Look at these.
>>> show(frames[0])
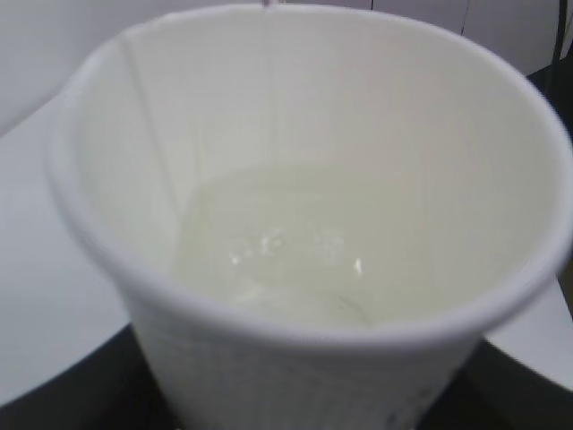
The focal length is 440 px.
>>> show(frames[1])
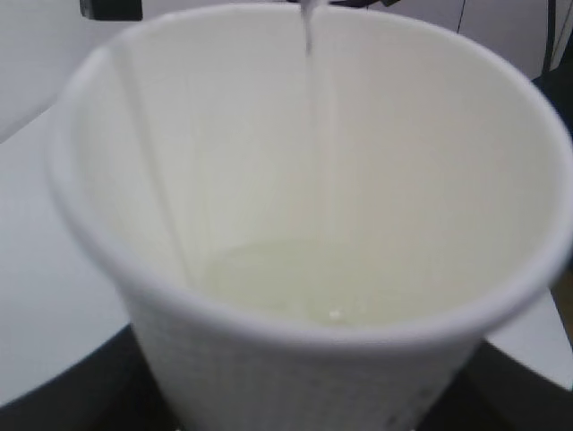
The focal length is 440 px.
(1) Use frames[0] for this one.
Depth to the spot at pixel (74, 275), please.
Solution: 36.5 cm
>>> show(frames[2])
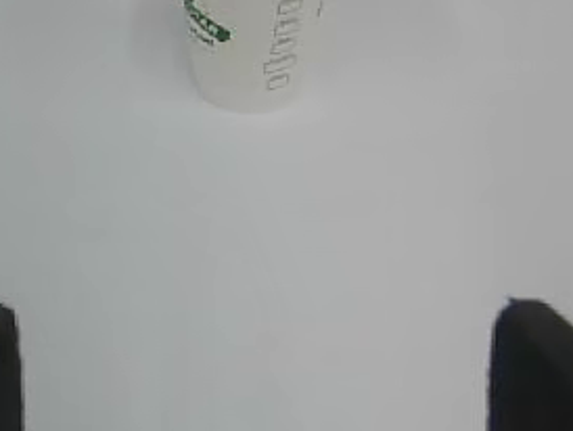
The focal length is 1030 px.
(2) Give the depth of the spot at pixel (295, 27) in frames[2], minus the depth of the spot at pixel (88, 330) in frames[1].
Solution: 13.9 cm
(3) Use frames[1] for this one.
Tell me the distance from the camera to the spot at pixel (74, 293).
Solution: 35.8 cm
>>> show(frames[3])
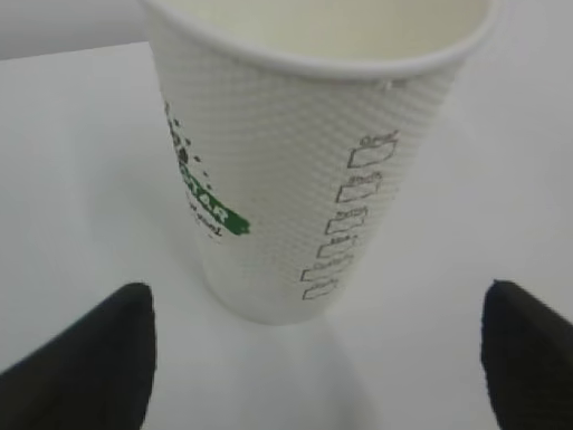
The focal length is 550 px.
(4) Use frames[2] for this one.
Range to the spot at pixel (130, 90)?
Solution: 51.8 cm
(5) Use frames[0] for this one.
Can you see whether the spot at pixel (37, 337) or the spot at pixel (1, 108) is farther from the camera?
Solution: The spot at pixel (1, 108)
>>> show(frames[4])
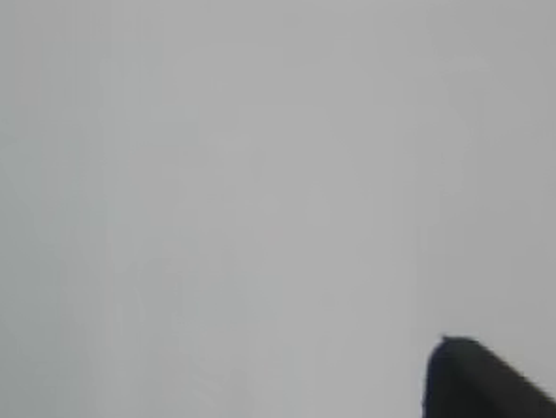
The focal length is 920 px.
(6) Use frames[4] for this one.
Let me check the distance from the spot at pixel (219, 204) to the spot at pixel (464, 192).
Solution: 11.3 cm
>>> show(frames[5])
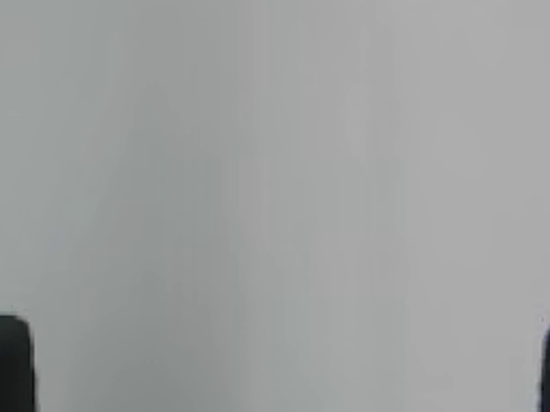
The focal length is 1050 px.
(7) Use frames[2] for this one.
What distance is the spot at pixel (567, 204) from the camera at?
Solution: 48.2 cm
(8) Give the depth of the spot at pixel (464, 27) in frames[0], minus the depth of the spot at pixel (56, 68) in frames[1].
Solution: 24.9 cm
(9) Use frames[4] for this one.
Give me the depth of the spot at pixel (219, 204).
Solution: 42.8 cm
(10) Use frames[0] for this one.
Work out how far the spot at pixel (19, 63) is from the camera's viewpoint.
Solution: 56.2 cm
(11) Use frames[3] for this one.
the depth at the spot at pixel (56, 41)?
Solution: 30.8 cm
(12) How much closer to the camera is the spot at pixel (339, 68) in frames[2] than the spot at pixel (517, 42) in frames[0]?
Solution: 37.9 cm
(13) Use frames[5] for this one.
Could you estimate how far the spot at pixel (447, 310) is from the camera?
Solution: 40.8 cm
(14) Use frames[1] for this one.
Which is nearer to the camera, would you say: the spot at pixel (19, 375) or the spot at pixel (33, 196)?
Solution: The spot at pixel (19, 375)
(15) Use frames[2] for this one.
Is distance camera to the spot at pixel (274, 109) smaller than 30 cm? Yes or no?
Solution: No
